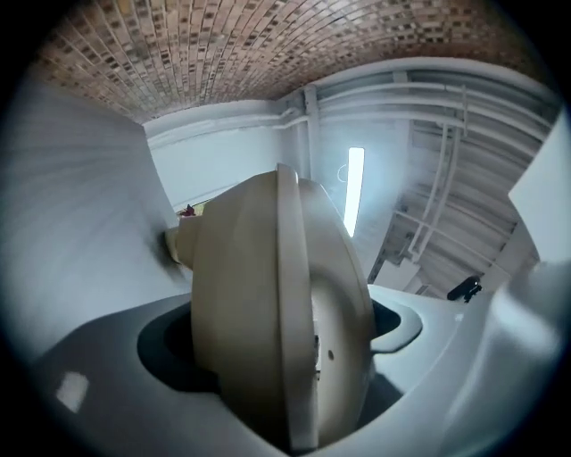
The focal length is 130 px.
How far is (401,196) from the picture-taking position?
1.532 meters

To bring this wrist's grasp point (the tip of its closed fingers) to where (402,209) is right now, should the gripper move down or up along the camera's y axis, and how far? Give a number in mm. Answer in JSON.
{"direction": "up", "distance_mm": 300}

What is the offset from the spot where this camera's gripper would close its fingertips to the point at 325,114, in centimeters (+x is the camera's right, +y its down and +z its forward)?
(55.8, -168.0, 147.8)

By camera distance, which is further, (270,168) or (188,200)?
(270,168)

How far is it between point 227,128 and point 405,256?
3186mm

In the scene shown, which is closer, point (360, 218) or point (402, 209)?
point (402, 209)

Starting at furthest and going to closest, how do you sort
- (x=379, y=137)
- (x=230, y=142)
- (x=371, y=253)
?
(x=371, y=253), (x=230, y=142), (x=379, y=137)

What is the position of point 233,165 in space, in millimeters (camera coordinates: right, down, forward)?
(-844, -974, 1964)

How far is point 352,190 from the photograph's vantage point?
1.564 metres

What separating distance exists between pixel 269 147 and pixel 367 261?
9.126 ft

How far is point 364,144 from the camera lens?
66.27 inches

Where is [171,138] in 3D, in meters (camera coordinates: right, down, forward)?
(-1.435, -1.102, 1.205)

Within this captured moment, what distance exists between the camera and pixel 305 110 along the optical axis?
5.397 ft

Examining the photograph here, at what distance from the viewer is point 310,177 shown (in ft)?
7.461

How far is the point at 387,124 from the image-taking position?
50.01 inches

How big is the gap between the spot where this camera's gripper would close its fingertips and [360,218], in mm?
2317

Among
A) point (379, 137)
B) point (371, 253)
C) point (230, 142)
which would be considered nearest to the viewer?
point (379, 137)

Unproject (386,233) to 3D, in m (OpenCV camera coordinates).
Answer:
(1.523, 0.105, 1.768)

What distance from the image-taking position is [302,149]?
79.80 inches

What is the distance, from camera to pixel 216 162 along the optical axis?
1790mm

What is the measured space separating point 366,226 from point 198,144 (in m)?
2.833

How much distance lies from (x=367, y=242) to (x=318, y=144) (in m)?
1.849

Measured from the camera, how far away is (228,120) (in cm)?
147.6

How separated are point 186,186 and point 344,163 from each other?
8.401ft

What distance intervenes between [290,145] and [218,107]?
1407mm

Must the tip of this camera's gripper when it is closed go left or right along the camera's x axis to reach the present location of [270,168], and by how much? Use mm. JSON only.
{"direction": "left", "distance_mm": 290}

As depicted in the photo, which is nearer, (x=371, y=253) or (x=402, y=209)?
(x=402, y=209)
